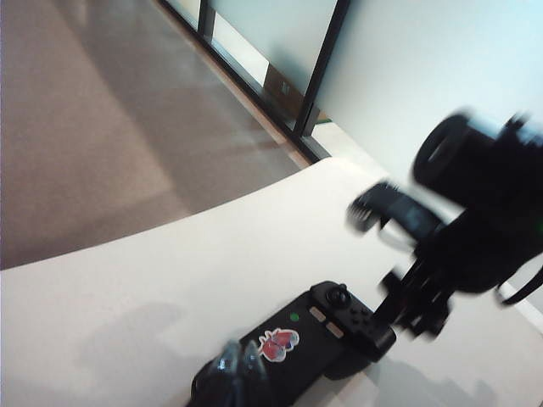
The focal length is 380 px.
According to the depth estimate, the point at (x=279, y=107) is 217 centimetres from the camera.
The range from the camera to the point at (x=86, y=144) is 165 centimetres.
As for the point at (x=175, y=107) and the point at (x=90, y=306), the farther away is the point at (x=175, y=107).
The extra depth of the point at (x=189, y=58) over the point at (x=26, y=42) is 34 centimetres.
